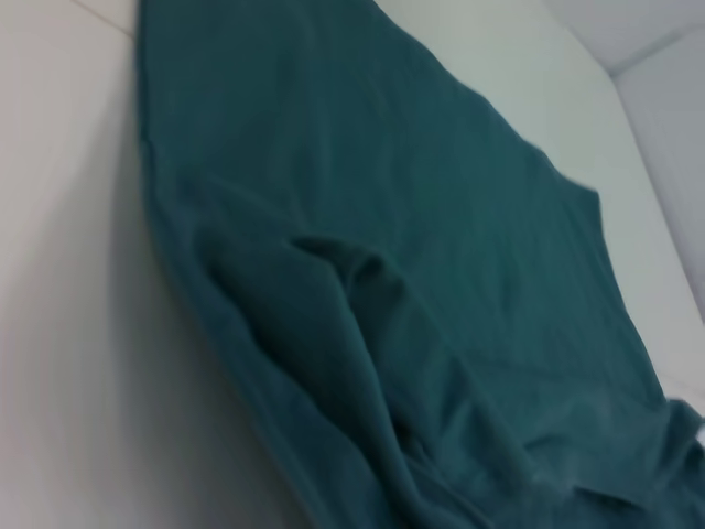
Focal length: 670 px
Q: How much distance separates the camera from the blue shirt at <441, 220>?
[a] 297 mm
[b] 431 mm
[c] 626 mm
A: b
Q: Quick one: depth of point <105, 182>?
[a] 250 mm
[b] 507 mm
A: a
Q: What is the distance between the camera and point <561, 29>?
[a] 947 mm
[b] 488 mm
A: a
